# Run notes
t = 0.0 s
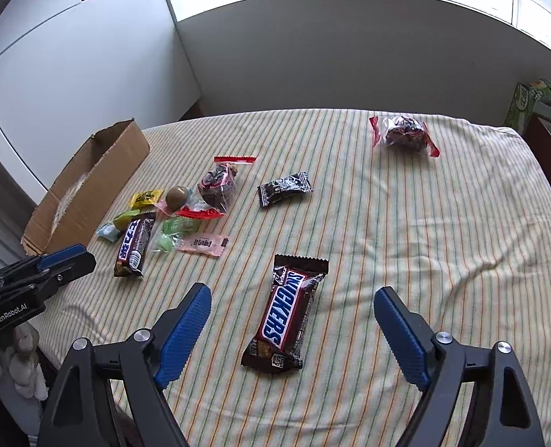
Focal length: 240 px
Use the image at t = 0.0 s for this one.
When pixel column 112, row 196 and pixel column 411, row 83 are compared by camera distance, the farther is pixel column 411, row 83.
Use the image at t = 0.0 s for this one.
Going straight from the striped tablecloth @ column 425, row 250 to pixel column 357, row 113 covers 8 inches.
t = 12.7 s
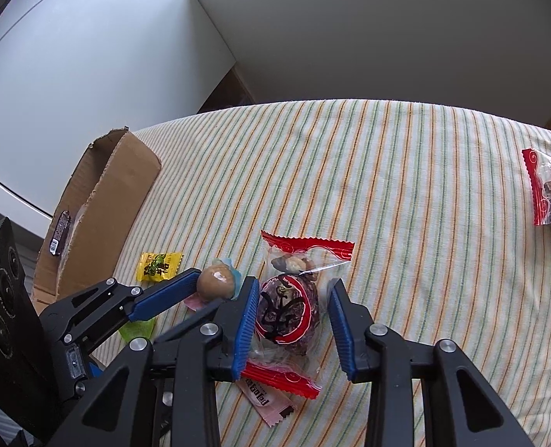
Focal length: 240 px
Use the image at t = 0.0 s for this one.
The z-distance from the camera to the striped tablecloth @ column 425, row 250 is 6 inches.
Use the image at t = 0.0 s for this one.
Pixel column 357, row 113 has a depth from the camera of 11 inches.
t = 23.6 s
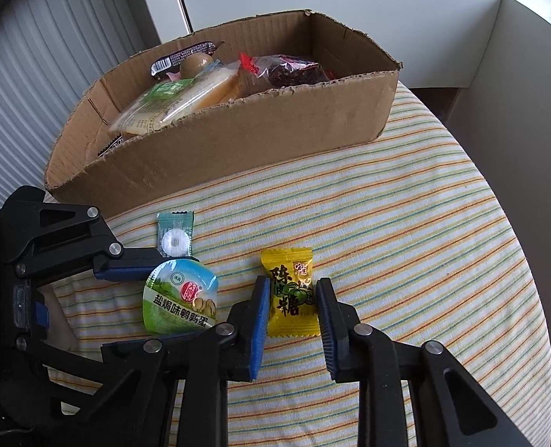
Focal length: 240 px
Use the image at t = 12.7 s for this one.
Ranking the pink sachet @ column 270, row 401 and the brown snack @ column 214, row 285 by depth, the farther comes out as the brown snack.
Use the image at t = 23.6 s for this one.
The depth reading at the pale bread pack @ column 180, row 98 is 6 inches.
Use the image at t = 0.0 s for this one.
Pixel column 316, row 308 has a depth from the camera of 6 inches.
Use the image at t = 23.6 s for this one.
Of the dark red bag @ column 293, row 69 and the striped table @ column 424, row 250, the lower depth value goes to the striped table.
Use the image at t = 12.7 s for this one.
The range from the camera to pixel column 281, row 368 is 4 inches.
